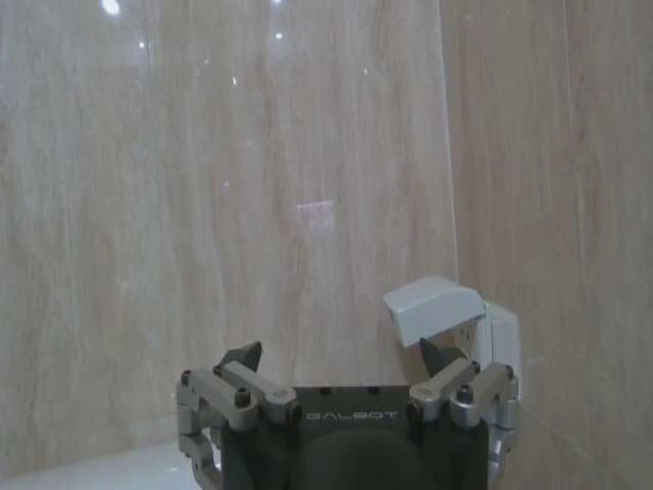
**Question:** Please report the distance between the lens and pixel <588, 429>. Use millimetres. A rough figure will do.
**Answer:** About 358 mm.

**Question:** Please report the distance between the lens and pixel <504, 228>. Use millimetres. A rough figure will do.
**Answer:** About 479 mm.

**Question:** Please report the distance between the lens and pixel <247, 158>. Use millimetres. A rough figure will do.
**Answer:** About 524 mm.

